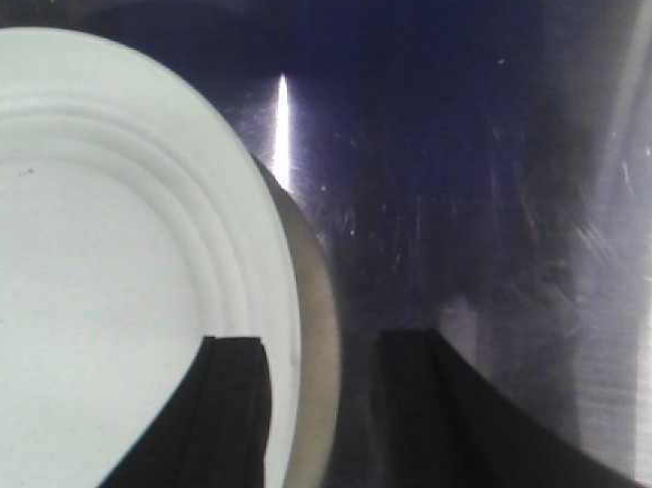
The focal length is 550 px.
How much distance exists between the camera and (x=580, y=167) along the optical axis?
0.175 meters

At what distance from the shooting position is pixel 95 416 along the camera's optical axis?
0.174m

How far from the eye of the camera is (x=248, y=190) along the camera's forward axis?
16.8cm

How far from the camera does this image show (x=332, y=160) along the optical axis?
188 millimetres

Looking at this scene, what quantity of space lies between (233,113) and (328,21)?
0.163 feet

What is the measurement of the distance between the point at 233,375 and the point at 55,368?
11.4cm

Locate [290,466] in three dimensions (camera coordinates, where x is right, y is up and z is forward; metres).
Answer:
(-0.011, -0.066, 0.168)

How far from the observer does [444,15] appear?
19.3 cm

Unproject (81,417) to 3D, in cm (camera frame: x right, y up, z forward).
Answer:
(-7.7, -5.4, 17.5)

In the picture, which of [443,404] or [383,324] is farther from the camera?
[383,324]

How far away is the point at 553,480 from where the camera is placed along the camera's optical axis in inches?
2.63

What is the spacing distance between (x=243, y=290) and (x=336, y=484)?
0.207 ft

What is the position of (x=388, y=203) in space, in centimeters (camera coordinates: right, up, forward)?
(2.1, 1.3, 18.2)

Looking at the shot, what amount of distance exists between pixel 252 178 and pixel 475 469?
0.114 meters

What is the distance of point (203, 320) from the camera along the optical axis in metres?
0.175

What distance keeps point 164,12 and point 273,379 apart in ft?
0.489

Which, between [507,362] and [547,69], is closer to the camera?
[507,362]

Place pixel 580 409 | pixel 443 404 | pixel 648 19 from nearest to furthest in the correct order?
pixel 443 404 → pixel 580 409 → pixel 648 19

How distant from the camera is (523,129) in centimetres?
18.1

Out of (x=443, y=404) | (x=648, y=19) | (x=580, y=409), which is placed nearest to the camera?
(x=443, y=404)

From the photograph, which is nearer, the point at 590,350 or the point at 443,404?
the point at 443,404

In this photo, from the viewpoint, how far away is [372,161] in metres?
0.186

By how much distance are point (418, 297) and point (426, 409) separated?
0.288 ft
